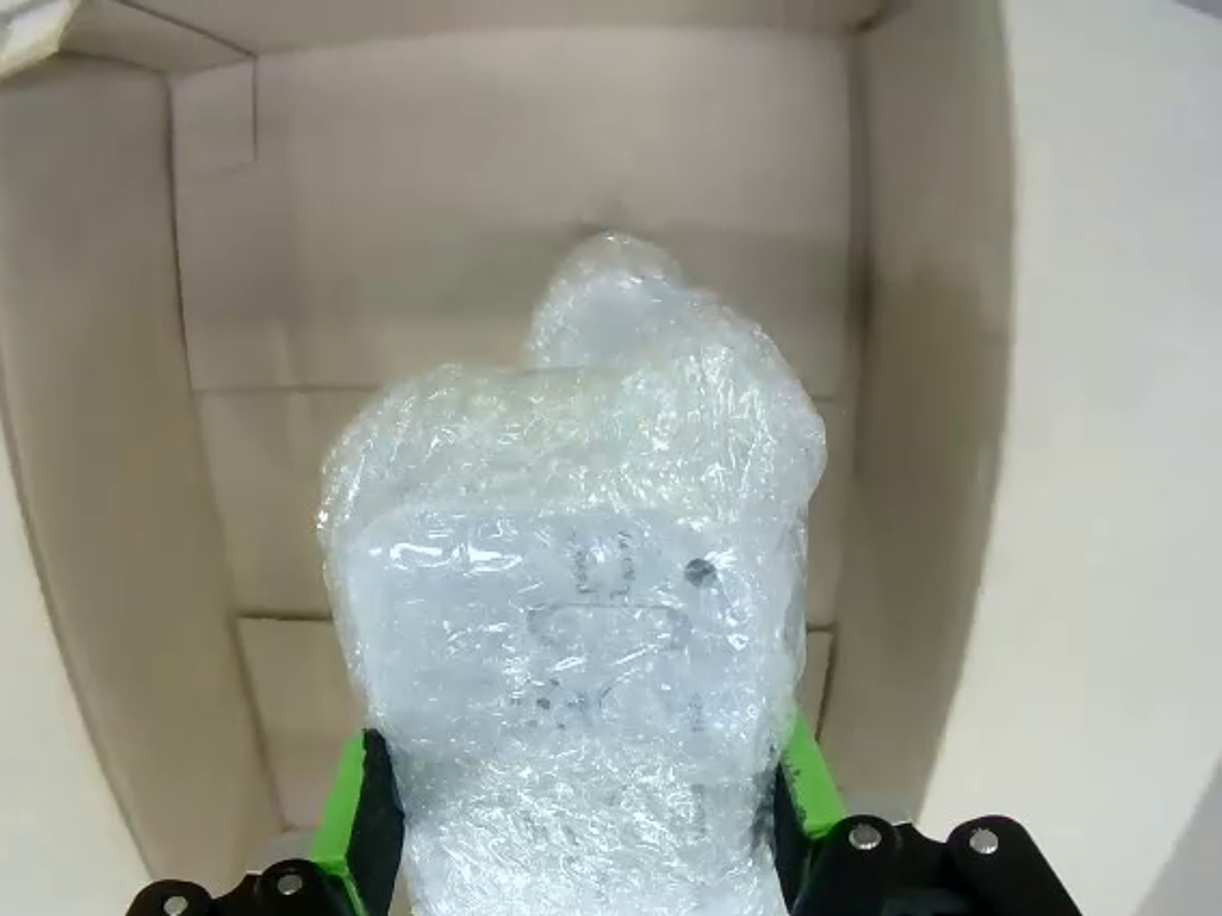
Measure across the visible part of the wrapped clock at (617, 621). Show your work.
Physical span ≈ 7.8 cm
Opposite edges: (337, 621), (802, 621)
Span in the image = 802 - 337 = 465 px
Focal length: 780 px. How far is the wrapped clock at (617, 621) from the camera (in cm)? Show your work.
Depth = focal length · physical span / span in the image = 780 · 7.8 / 465 = 13.1 cm
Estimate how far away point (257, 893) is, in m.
0.096
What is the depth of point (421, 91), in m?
0.227
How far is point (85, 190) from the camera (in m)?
0.199
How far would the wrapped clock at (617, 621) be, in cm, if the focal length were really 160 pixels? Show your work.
Depth = focal length · physical span / span in the image = 160 · 7.8 / 465 = 2.7 cm
